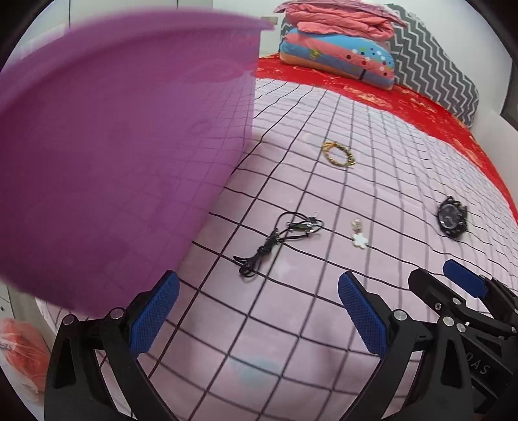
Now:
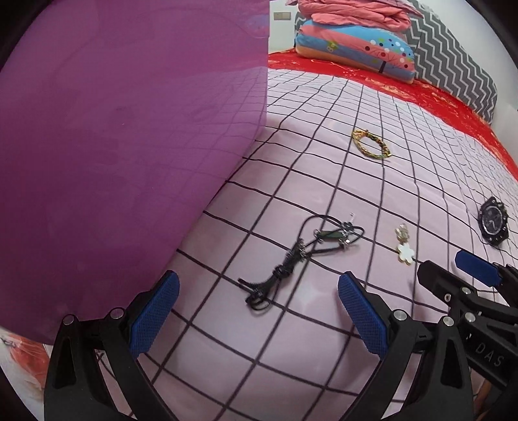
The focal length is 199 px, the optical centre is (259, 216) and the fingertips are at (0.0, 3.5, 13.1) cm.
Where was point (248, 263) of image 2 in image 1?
[239, 246]
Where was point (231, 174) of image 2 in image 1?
[226, 181]
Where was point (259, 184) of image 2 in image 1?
[245, 188]
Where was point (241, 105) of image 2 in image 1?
[231, 119]
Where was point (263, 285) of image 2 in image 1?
[251, 259]
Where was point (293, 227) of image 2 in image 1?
[271, 220]
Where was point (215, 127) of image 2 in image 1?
[212, 141]
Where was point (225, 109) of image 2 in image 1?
[218, 123]
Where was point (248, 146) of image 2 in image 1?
[238, 158]
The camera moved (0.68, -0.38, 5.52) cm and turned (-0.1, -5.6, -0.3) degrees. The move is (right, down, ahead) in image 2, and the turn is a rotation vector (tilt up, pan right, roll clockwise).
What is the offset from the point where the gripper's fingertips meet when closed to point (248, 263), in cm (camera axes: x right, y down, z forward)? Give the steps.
In image 1: (239, 246)
Lens distortion: small
Corrected for the turn = (239, 246) rotated by (0.1, 5.6, 0.3) degrees = (258, 245)
Parallax in y = 245 - 263 = -18 px
Pixels from centre = 245 - 216 = 29 px
Depth = (focal length · move down - pixels from centre · move ahead) / parallax = (199 · (-0.38) - 29 · 5.52) / (-18) = (-75.62 - 160.08) / (-18) = -235.7 / (-18) = 13.1 cm
Right of the camera = (x - centre x) · depth / focal length = (248 - 259) · 13.1 / 199 = -0.7 cm
Down from the camera = (y - centre y) · depth / focal length = (263 - 216) · 13.1 / 199 = 3.1 cm
From the fingertips = (right, down, depth) - fingertips = (-0.7, 3.1, 13.1) - (0.0, 3.5, 13.1) = (-0.7, -0.4, 0.0) cm
Is that point where the fingertips would close? yes
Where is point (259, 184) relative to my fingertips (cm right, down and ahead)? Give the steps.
In image 1: (245, 188)
Lens distortion: small
Corrected for the turn = (245, 188) rotated by (0.1, 5.6, 0.3) degrees = (265, 188)
Parallax in x = 265 - 259 = 6 px, too small to triangulate
Depth ≈ 17.7 cm
Right of the camera = (x - centre x) · depth / focal length = (259 - 259) · 17.7 / 199 = 0.0 cm
Down from the camera = (y - centre y) · depth / focal length = (184 - 216) · 17.7 / 199 = -2.8 cm
From the fingertips = (right, down, depth) - fingertips = (0.0, -2.8, 17.7) - (0.0, 3.5, 13.1) = (0.0, -6.3, 4.6) cm
Is that point where the fingertips would close? no
